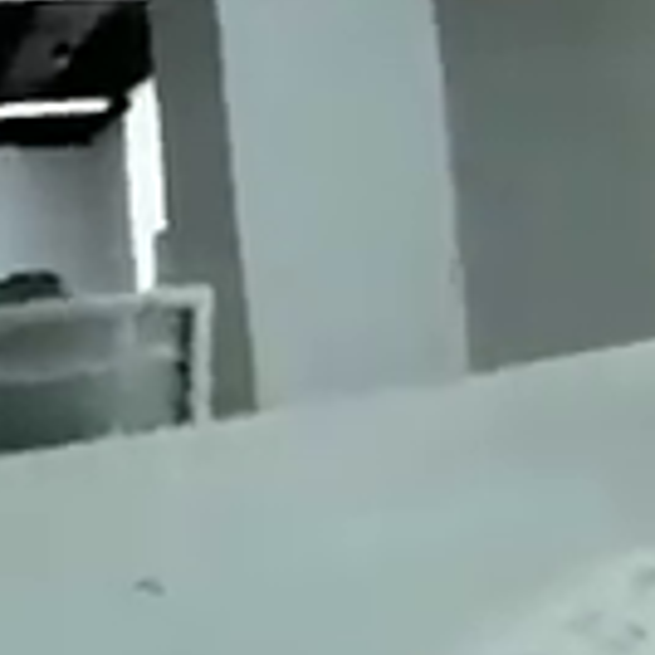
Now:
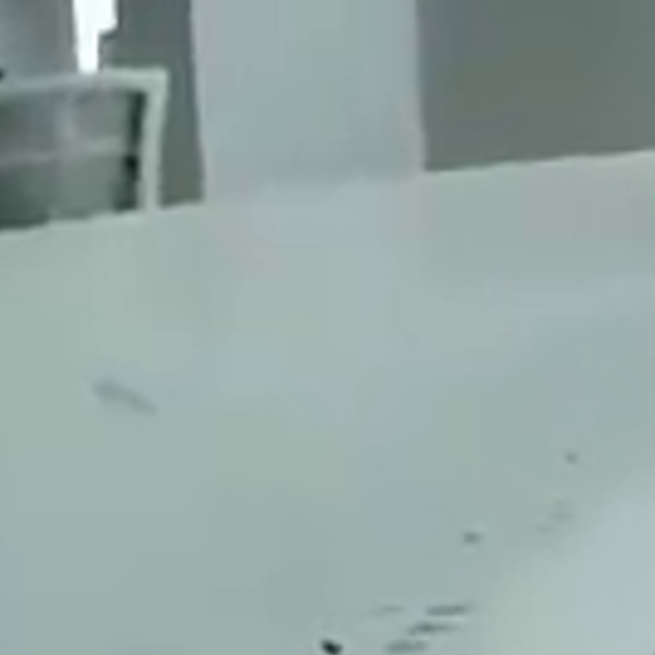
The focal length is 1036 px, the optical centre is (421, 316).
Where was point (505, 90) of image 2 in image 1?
[545, 277]
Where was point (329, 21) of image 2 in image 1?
[370, 221]
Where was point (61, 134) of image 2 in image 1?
[120, 342]
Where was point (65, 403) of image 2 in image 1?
[116, 589]
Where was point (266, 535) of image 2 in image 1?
out of view
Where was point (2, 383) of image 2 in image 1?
[67, 574]
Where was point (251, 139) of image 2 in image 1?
[301, 338]
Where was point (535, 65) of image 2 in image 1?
[571, 251]
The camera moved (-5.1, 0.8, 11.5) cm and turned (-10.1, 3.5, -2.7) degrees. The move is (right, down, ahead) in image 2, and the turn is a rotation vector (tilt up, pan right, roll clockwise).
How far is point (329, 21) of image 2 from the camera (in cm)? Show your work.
In image 1: (370, 221)
Lens distortion: too large to triangulate
Estimated depth ≈ 289.1 cm
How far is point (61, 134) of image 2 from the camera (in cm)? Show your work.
In image 1: (120, 342)
Lens distortion: too large to triangulate
Estimated depth ≈ 148.1 cm
